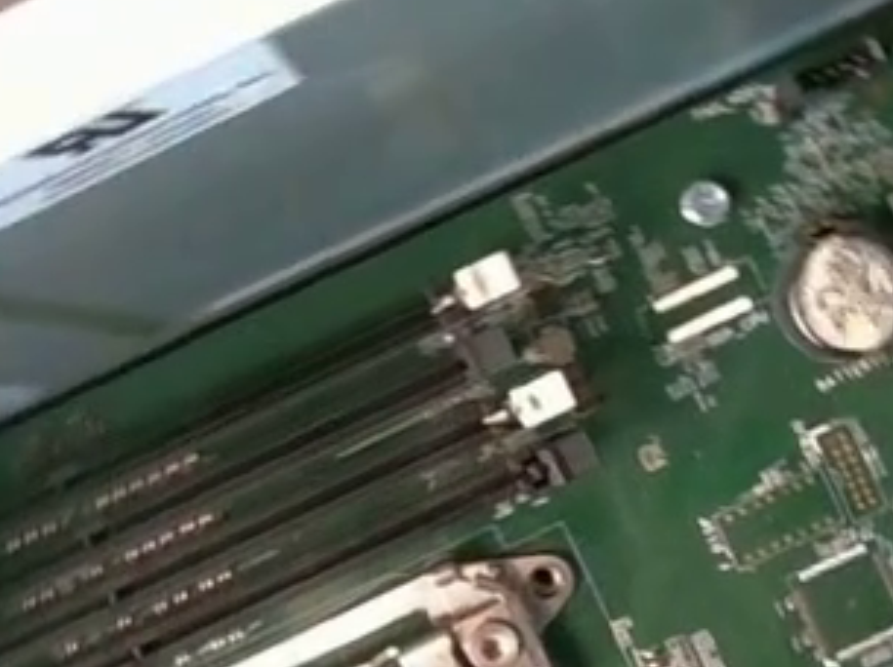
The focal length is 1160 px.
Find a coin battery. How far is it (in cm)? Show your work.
Position in the image: (850, 282)
Edge pixels: (803, 337), (892, 248)
Size in the image = √((892 - 803)² + (337 - 248)²) = 126 px
True size ≈ 2.1 cm
Distance = focal length · true size / size in the image = 1160 · 2.1 / 126 = 19.3 cm
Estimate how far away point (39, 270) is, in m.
0.12
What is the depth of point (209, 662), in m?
0.20
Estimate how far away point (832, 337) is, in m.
0.19
